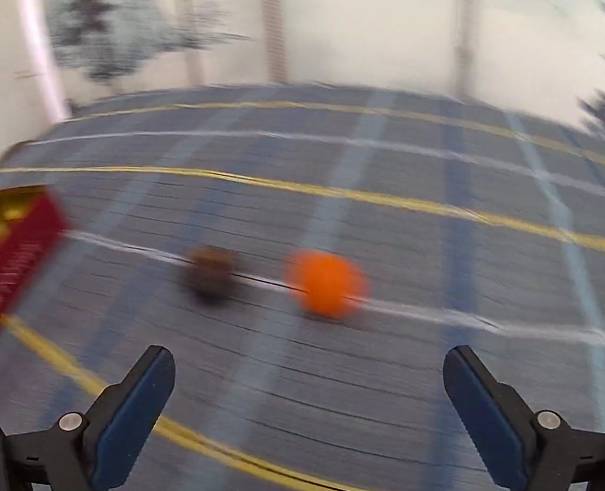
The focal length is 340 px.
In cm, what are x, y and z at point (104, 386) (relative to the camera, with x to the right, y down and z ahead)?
(-11.6, 8.2, 16.3)

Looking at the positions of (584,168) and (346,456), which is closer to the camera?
(346,456)

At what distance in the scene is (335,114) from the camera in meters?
0.428

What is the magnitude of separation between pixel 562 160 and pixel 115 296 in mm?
491

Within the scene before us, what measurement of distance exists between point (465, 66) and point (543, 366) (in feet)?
2.540

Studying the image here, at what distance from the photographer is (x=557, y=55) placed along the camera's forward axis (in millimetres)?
513

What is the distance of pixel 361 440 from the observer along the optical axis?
0.138m

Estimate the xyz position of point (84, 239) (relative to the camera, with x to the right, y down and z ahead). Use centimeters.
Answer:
(-20.2, -0.6, 27.1)

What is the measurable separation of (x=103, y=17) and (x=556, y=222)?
1.658 meters

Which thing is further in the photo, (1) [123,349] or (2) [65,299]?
(2) [65,299]

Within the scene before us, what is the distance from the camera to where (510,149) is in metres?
0.344

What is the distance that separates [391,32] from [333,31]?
0.481ft

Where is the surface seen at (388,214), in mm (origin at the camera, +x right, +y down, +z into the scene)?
(67, -25, 261)

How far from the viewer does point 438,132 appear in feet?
1.229

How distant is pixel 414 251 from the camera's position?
228 millimetres

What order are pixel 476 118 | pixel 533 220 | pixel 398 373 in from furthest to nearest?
pixel 476 118 > pixel 533 220 > pixel 398 373

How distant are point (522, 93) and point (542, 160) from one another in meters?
0.465

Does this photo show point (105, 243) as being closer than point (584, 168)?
Yes

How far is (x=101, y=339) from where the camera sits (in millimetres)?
188

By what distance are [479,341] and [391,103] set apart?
38.9 cm

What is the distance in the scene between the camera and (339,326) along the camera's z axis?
0.188 metres

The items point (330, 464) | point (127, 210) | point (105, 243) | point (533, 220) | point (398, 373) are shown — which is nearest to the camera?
point (330, 464)

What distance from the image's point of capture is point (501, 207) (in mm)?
259
